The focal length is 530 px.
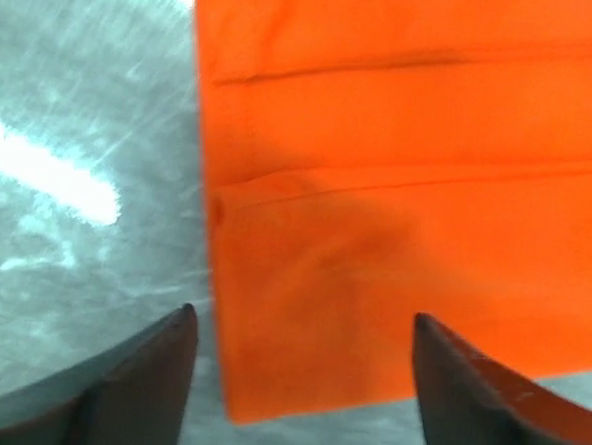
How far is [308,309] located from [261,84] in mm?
87

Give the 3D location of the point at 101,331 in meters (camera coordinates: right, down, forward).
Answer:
(-0.073, 0.041, 0.199)

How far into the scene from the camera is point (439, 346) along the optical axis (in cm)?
11.3

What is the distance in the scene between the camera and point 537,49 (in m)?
0.201

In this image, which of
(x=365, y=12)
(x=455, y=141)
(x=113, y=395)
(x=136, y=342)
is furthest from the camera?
(x=455, y=141)

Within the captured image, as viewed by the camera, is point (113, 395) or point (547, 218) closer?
point (113, 395)

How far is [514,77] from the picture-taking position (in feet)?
0.665

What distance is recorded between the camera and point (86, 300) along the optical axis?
19.6 centimetres

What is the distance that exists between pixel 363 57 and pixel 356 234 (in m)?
0.065

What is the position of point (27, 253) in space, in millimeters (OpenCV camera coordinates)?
(-94, 11, 188)

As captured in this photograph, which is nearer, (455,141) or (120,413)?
(120,413)

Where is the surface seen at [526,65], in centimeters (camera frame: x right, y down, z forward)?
(8.9, -6.1, 20.2)

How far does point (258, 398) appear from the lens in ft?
0.703

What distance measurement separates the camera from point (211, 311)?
20.6cm

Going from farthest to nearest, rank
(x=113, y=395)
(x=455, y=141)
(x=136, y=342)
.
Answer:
(x=455, y=141), (x=136, y=342), (x=113, y=395)

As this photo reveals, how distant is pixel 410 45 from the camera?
0.191 meters

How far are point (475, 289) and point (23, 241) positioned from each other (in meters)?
0.178

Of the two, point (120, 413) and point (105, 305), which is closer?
point (120, 413)

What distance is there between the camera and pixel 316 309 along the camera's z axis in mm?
210

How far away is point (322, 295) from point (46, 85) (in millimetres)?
122

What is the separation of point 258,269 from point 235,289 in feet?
0.039

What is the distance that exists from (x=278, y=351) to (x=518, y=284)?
110mm

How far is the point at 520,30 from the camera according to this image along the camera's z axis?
19.7 cm
